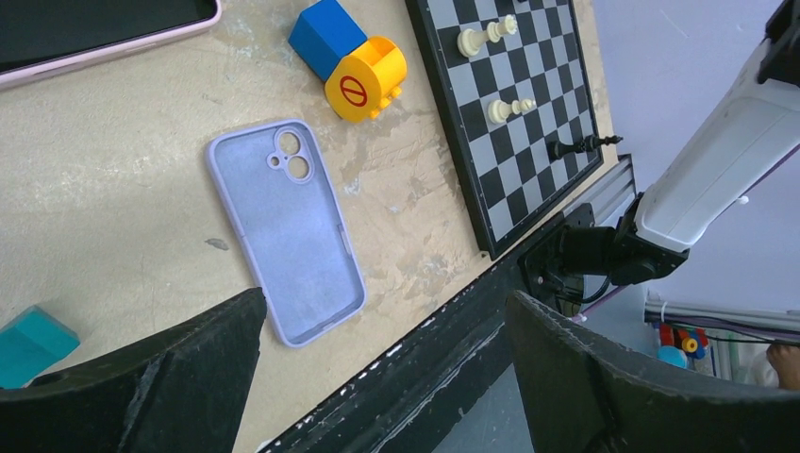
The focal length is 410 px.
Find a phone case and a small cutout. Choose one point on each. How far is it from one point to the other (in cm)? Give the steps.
Phone case: pixel (284, 212), depth ≈ 28.4 cm
Small cutout: pixel (298, 164), depth ≈ 29.2 cm
Difference in the image plane ≈ 3.6 cm
Depth difference = 29.2 − 28.4 = 0.8 cm
Straight-line distance = √(difference in the image plane² + depth difference²) = √(3.6² + 0.8²) = 3.7 cm
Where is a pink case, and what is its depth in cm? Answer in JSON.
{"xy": [28, 75], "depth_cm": 19.0}
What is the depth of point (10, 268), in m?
0.19
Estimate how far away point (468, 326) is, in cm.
41.9
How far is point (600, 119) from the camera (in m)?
0.66
